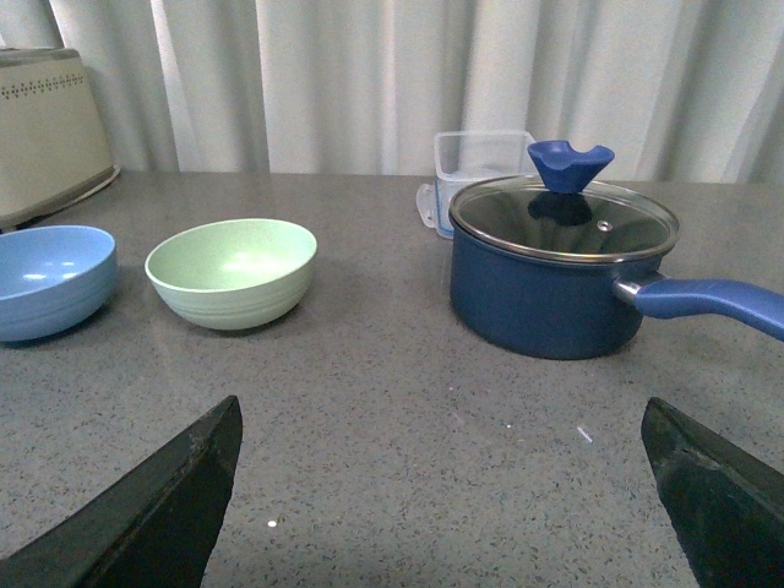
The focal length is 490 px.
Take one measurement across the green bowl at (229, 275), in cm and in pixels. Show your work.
Real span: about 12.5 cm
Edge pixels: (147, 273), (311, 273)
Span in the image = 311 - 147 = 164 px
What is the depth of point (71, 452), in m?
0.290
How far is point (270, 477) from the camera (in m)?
0.275
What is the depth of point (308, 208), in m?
0.642
